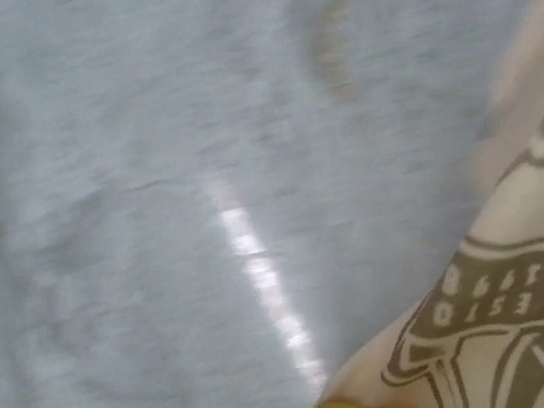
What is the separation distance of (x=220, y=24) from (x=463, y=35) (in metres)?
0.050

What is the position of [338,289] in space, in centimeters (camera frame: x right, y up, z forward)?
(1.3, -1.7, 10.0)

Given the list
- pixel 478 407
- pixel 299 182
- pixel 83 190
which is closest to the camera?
pixel 478 407

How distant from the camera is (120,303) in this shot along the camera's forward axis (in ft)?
0.399

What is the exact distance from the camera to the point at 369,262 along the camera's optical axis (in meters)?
0.097

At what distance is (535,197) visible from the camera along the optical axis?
7.9 centimetres

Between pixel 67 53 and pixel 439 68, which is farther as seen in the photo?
pixel 67 53

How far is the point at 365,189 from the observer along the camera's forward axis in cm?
9.8

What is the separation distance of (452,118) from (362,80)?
1.9 cm

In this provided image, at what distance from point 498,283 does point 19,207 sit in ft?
0.376

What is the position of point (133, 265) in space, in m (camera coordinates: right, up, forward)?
(-0.031, -0.014, 0.120)

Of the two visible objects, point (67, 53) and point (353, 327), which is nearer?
point (353, 327)

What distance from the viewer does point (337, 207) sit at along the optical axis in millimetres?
100

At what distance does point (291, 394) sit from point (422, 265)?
0.037 meters

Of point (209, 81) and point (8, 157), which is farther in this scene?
point (8, 157)

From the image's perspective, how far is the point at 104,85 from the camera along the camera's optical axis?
12.5cm

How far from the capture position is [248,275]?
10.8cm

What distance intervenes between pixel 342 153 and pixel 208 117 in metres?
0.031

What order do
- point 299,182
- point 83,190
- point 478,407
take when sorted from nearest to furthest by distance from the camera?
1. point 478,407
2. point 299,182
3. point 83,190

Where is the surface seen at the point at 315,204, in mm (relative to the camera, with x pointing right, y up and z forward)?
(9, 0, 102)

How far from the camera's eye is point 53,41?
0.132 metres

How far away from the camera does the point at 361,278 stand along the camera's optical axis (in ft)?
0.321
